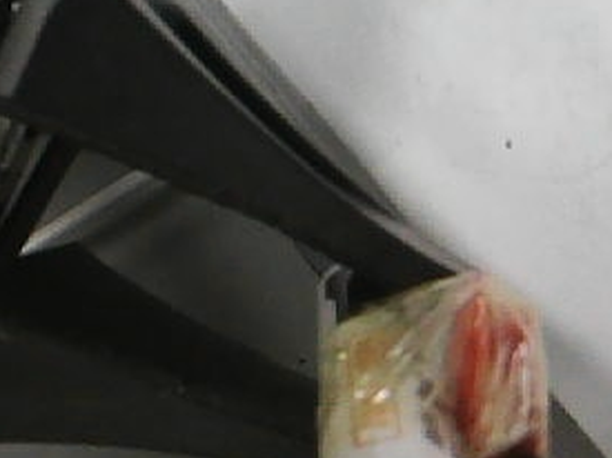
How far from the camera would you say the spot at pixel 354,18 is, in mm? Approx. 269 mm
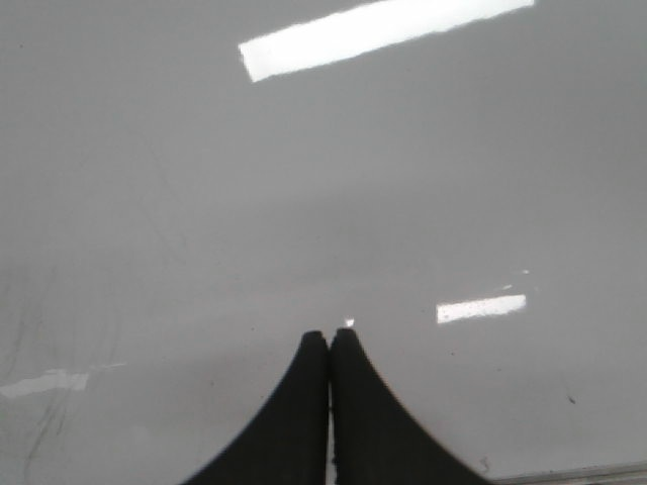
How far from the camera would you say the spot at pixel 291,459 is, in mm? Approx. 66 mm
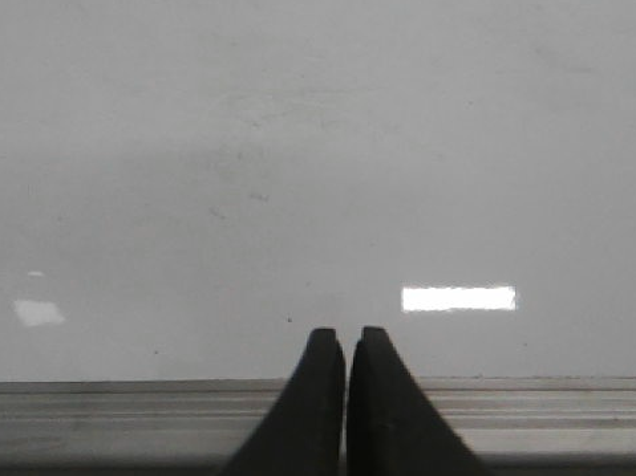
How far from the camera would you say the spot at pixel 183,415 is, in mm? Approx. 183 mm
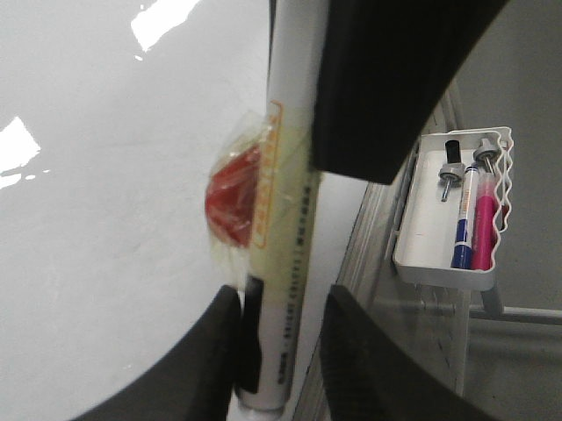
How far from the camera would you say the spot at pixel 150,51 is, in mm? Approx. 265 mm
